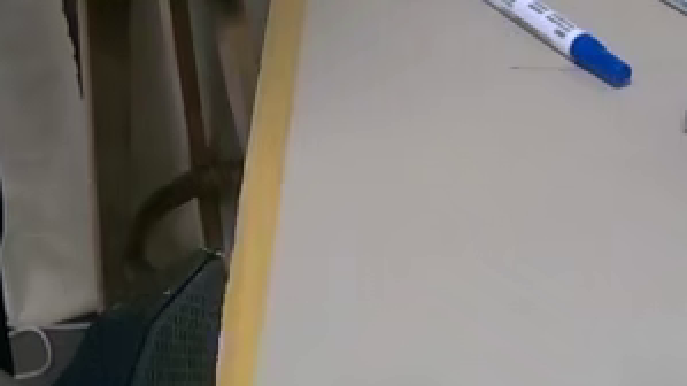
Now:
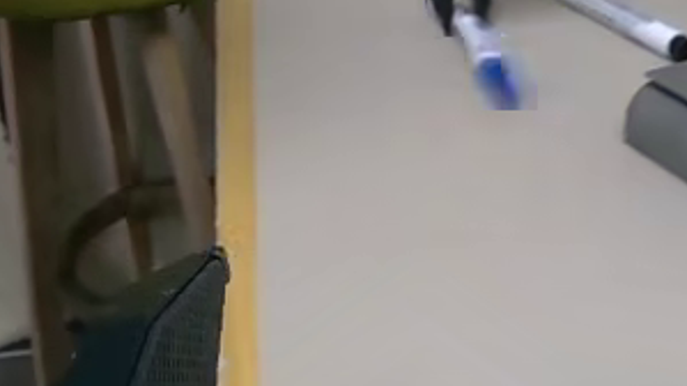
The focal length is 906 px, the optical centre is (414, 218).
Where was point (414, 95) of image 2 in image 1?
[465, 75]
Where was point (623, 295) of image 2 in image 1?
[668, 296]
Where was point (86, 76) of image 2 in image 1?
[163, 55]
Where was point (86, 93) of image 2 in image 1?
[163, 71]
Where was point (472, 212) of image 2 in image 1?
[512, 199]
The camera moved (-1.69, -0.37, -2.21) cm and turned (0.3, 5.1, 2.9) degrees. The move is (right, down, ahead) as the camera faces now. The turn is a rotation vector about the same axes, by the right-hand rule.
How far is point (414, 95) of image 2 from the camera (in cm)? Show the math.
Same point in image 1: (465, 75)
Lens distortion: small
With the camera's turn undone = (465, 75) rotated by (-0.3, -5.1, -2.9) degrees = (377, 80)
Disparity in x = 377 - 414 = -37 px
Pixels from centre = 377 - 414 = -37 px
Depth = (focal length * move right - pixels from centre * move ahead) / disparity = (906 * (-1.69) - (-37) * (-2.21)) / (-37) = (-1531.14 - 81.77) / (-37) = -1612.91 / (-37) = 43.6 cm
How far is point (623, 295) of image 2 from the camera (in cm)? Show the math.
Same point in image 1: (668, 296)
Lens distortion: small
With the camera's turn undone = (668, 296) rotated by (-0.3, -5.1, -2.9) degrees = (587, 288)
Disparity in x = 587 - 623 = -36 px
Pixels from centre = 587 - 414 = 173 px
Depth = (focal length * move right - pixels from centre * move ahead) / disparity = (906 * (-1.69) - 173 * (-2.21)) / (-36) = (-1531.14 - (-382.33)) / (-36) = -1148.81 / (-36) = 31.9 cm
